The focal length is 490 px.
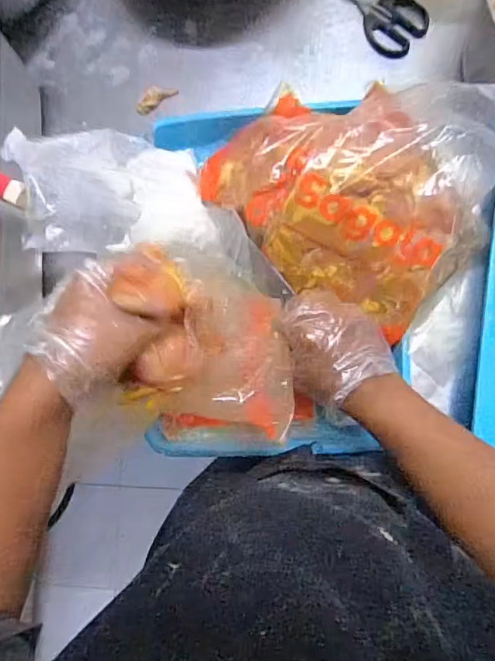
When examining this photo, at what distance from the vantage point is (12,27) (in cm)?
67.2

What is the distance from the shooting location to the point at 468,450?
386mm

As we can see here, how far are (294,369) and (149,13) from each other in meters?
0.55

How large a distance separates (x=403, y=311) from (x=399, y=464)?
176 millimetres

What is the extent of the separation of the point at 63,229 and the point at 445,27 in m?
0.52

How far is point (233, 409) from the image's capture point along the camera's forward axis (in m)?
0.43

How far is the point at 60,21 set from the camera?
69.1cm

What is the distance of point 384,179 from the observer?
496 mm

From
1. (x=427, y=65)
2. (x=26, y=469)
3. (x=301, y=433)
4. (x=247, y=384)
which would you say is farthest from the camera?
(x=427, y=65)

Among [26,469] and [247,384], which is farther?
[247,384]

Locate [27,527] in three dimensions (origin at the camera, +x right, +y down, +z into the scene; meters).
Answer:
(-0.165, 0.148, 0.357)

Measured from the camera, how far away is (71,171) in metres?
0.50

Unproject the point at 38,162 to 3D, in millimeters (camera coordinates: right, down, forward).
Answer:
(-197, -158, 477)

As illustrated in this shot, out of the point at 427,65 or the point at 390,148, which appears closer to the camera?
the point at 390,148

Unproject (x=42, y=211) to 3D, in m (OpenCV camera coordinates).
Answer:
(-0.198, -0.114, 0.484)

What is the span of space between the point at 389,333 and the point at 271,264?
152 millimetres

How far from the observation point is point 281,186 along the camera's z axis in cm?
53.6

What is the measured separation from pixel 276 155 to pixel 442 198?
0.592 ft

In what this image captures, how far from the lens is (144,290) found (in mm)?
384

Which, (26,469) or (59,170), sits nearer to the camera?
(26,469)

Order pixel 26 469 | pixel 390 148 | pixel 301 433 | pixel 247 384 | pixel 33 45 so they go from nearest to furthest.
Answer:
pixel 26 469, pixel 247 384, pixel 390 148, pixel 301 433, pixel 33 45

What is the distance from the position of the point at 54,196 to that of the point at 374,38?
1.466ft

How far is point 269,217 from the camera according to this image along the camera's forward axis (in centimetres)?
54.4
